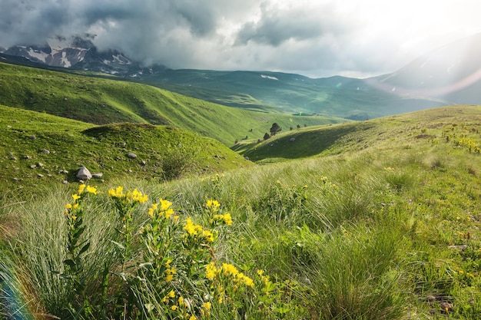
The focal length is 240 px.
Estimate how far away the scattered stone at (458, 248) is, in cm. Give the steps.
Opposite edges: (448, 247), (467, 246)
Physical size ~ 32.9 cm
Size in pixels = sqrt((467 - 448)**2 + (247 - 246)**2) = 19 px
Depth = focal length * physical size / size in pixels = 240 * 32.9 / 19 = 415.6 cm
